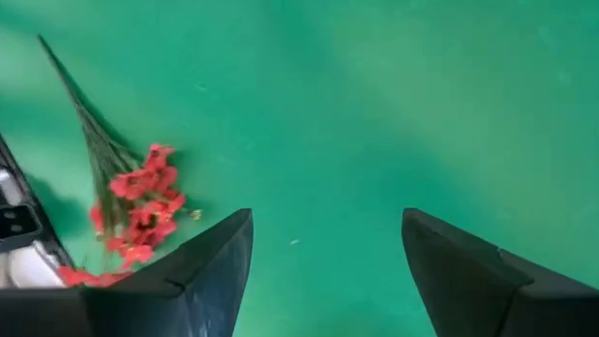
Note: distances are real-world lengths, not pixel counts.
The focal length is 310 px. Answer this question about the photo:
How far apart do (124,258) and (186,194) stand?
0.091 meters

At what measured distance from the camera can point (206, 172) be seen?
0.305 m

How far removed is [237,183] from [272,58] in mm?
119

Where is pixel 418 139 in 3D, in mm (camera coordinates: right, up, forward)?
(91, 22, 237)

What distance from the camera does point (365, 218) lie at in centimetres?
25.2

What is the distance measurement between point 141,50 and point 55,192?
0.692 ft

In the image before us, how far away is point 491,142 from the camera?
0.219 meters

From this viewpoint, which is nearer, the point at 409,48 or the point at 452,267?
the point at 452,267

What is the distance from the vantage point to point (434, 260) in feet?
0.288

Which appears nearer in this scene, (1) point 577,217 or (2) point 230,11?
(1) point 577,217

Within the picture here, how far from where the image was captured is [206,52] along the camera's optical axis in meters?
0.307

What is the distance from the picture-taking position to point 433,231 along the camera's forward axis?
89 mm

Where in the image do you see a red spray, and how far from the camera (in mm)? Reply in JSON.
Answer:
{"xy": [138, 202], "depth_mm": 303}

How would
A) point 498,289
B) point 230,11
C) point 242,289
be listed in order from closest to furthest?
point 498,289, point 242,289, point 230,11

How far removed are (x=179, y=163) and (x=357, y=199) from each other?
0.183 m

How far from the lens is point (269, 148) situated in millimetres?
281

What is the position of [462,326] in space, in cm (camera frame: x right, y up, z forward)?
(4.0, -3.9, 7.6)

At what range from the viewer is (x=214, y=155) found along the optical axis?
30.3cm
